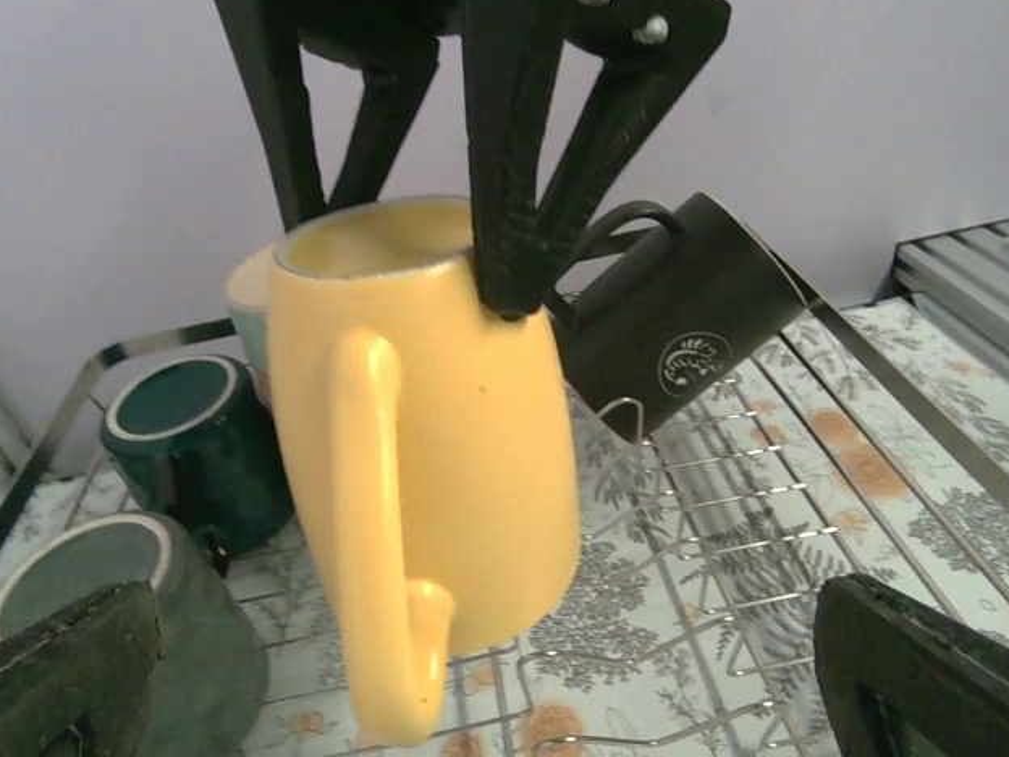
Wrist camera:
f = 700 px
- Which direction, left or right as seen in the image, should the black cup at [696, 296] be nudged to get it closer to the yellow cup at [416, 384]?
- Left.
- With a barrier placed midway between the yellow cup at [416, 384] and the black cup at [696, 296], which side of it in the image, left or right, would the arm reach to grab the black cup at [696, 296]?
- Right.
